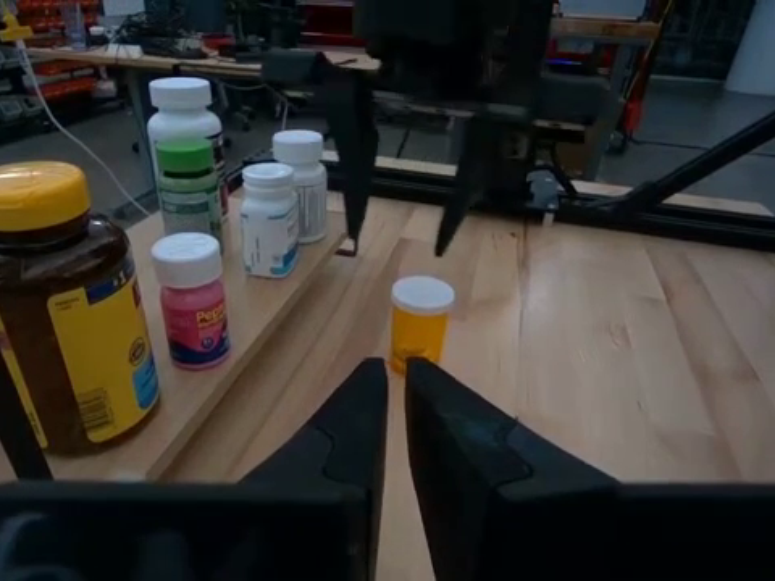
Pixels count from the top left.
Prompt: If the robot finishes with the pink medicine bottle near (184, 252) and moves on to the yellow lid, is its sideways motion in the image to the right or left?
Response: left

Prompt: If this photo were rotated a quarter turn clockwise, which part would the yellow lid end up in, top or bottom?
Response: top

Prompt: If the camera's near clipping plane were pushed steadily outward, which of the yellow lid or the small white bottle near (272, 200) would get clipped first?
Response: the yellow lid

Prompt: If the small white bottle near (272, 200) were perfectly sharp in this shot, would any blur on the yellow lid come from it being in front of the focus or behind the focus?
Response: in front of the focus

